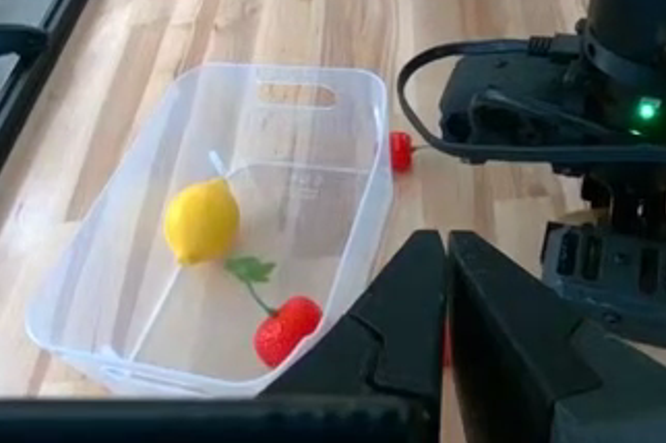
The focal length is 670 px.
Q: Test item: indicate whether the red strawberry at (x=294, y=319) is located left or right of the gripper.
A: left
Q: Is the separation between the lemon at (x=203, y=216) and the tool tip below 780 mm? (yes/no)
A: Yes.
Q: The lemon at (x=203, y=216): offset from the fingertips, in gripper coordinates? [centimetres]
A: left: 13.0, then down: 12.6, then forward: 28.2
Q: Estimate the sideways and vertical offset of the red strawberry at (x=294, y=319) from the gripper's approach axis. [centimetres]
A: left: 6.7, then down: 16.4
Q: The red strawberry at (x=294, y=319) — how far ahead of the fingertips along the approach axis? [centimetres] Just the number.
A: 22.6
